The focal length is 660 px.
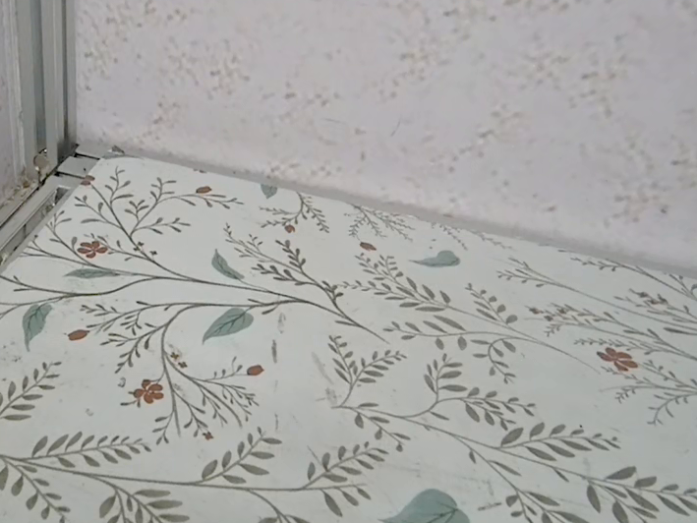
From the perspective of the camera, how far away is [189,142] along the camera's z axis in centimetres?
48.5

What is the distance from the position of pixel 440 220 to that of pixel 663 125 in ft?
0.392

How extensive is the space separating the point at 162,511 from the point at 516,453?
150mm

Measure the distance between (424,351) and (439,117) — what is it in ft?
0.562

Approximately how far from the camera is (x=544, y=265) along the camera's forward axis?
43.0 centimetres

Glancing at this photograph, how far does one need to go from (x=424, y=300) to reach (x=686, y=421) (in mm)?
115

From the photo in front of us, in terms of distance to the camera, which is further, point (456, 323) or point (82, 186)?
point (82, 186)

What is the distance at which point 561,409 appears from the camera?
0.338 m

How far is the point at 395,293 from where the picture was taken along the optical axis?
0.379 m

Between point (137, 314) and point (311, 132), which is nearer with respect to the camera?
point (137, 314)

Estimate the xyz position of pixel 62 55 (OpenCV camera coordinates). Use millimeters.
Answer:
(-200, -141, 448)

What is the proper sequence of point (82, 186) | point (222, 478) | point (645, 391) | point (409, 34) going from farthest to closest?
1. point (409, 34)
2. point (82, 186)
3. point (645, 391)
4. point (222, 478)

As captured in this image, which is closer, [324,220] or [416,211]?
[324,220]

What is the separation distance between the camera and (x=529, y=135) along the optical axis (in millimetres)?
466

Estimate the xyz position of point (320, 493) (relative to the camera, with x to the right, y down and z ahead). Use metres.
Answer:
(-0.011, 0.085, 0.264)

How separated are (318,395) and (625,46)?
257 mm

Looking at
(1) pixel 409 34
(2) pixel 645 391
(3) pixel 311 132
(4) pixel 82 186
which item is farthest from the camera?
(3) pixel 311 132

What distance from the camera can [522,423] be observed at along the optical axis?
1.063ft

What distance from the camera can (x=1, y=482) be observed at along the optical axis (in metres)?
0.226

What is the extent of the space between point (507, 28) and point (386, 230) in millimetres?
121

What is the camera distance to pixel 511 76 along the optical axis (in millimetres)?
450

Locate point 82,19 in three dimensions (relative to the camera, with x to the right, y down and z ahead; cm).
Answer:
(-18.4, -16.3, 44.6)

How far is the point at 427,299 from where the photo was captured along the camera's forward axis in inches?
15.07
